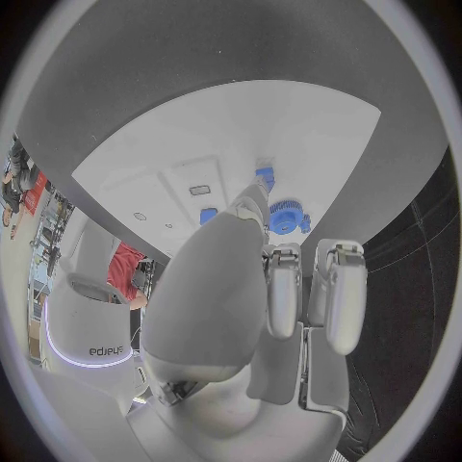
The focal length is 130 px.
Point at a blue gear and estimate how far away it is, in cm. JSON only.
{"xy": [286, 216], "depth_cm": 17.2}
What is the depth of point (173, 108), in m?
0.081
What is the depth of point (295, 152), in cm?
11.0
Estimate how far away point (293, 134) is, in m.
0.097
